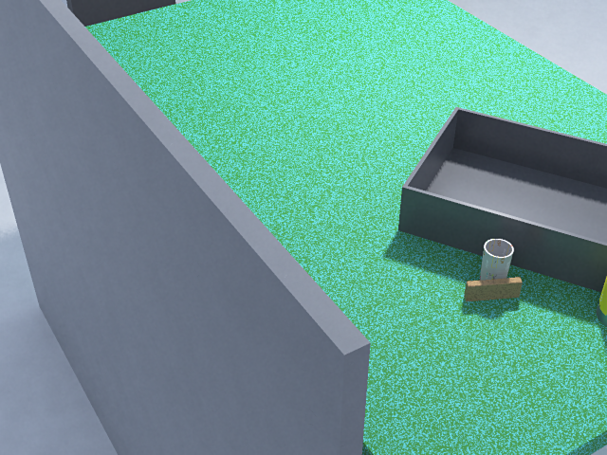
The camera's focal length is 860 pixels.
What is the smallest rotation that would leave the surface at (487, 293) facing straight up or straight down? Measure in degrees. 90
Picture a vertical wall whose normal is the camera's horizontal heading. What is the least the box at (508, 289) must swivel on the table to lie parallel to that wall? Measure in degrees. 7
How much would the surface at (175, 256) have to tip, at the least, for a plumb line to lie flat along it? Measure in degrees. 0
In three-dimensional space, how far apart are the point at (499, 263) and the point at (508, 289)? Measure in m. 0.035
